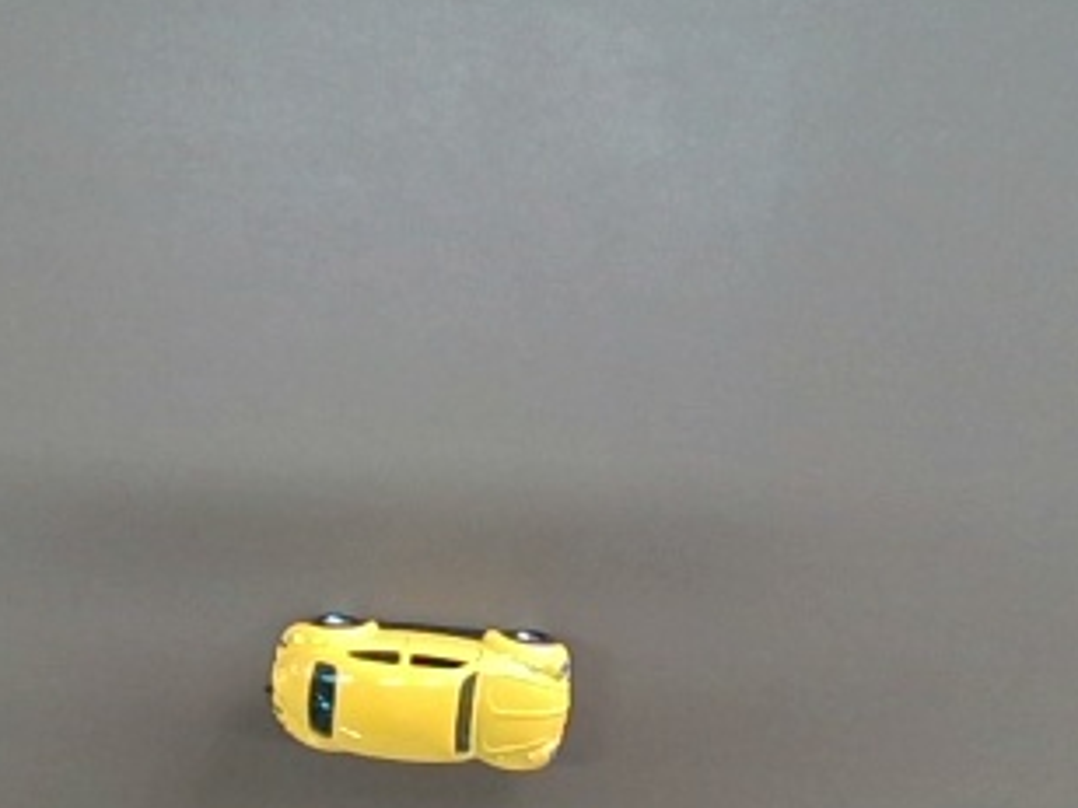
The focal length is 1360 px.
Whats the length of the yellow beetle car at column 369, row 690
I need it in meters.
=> 0.105 m
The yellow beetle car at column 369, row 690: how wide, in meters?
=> 0.048 m
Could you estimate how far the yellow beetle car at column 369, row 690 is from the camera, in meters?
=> 0.461 m
